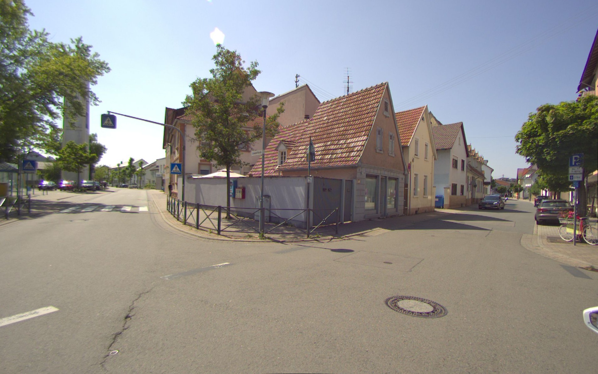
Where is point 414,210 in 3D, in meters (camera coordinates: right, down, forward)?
(8.31, 1.50, 22.55)

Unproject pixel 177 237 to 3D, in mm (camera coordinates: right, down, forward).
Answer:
(-3760, 1400, 9348)

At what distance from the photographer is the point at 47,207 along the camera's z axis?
18.1m

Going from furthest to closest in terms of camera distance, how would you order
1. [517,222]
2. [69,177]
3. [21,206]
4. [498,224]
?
[69,177], [21,206], [517,222], [498,224]

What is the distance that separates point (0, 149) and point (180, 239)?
174ft

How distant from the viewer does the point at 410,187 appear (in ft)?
73.3

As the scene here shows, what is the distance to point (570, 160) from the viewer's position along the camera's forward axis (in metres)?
10.6

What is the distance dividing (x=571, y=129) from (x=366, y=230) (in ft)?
24.8

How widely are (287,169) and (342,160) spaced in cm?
492

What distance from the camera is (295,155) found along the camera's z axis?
19.5 meters

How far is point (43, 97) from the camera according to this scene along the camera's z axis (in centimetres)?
2600

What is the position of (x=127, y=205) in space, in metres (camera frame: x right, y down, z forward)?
(-11.51, 1.04, 20.29)

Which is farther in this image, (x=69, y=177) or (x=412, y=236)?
(x=69, y=177)

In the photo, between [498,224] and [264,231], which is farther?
[498,224]

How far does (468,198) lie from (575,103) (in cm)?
3466

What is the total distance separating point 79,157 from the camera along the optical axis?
47.7 m

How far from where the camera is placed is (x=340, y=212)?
46.6 feet

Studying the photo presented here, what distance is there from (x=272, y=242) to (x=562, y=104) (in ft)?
36.4

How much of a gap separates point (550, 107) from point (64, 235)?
1740cm

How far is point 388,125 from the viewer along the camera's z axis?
60.5 feet

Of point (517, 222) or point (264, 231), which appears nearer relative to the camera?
point (264, 231)

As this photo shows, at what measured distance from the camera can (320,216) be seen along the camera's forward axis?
13022 millimetres

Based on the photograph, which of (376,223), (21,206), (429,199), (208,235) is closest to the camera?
(208,235)
